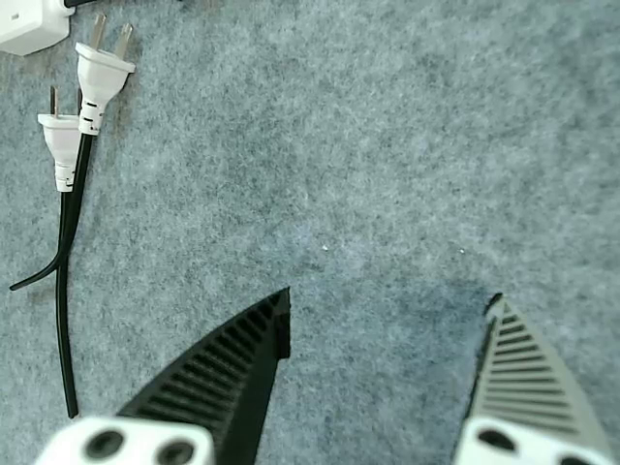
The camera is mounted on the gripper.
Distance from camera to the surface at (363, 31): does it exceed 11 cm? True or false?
True

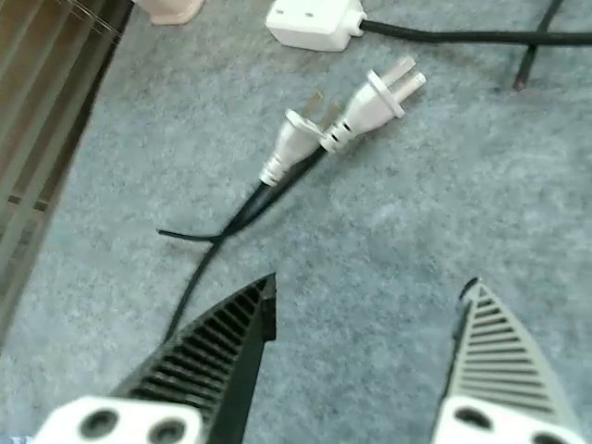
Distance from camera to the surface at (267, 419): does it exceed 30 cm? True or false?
False

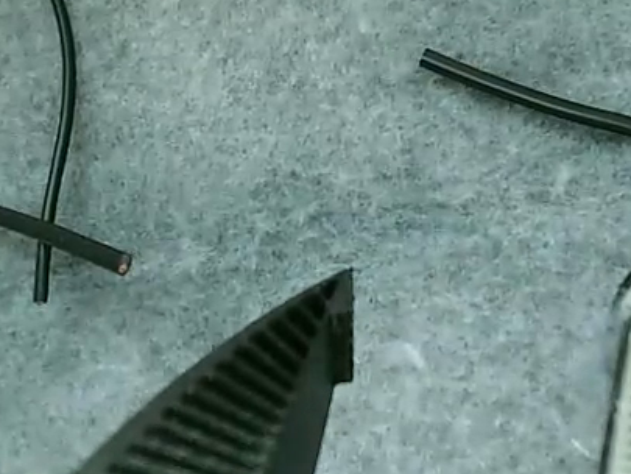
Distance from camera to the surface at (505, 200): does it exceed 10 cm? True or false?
True

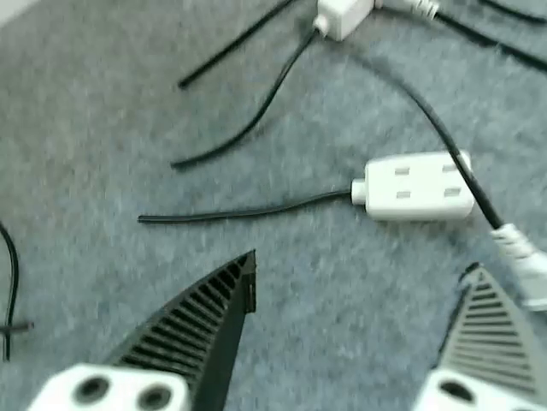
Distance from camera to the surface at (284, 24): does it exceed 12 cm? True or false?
True

